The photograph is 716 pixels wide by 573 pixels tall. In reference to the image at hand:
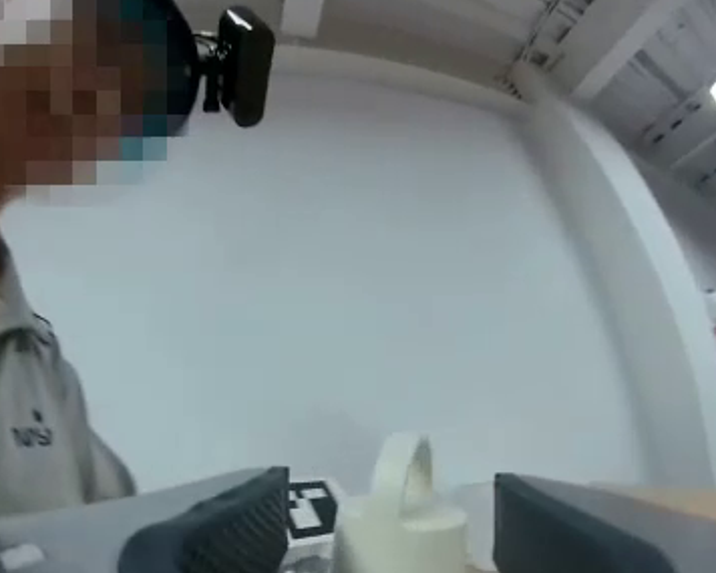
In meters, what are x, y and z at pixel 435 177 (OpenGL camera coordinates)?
(0.282, 0.410, -1.099)

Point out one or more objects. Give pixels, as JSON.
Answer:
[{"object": "lid", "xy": [401, 537]}]

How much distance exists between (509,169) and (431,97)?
0.520m

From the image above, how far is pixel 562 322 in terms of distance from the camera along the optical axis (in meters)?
0.954

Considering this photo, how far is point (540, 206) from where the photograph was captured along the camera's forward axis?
47.44 inches

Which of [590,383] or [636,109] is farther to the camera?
[636,109]

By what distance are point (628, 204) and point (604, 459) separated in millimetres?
1073

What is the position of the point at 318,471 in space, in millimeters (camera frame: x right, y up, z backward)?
(-96, -417, -614)

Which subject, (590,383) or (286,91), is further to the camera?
(286,91)

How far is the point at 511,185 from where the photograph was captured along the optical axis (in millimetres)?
1207

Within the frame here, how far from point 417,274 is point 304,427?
52.9 centimetres

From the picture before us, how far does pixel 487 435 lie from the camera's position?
0.724 metres

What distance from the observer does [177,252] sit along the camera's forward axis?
0.771 metres

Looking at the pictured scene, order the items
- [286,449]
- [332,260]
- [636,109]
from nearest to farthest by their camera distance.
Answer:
[286,449]
[332,260]
[636,109]

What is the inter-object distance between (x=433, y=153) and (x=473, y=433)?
1.025 m

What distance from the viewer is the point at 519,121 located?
1.509 metres

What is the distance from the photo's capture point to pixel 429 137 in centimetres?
120.2

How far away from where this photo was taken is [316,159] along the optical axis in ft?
3.298
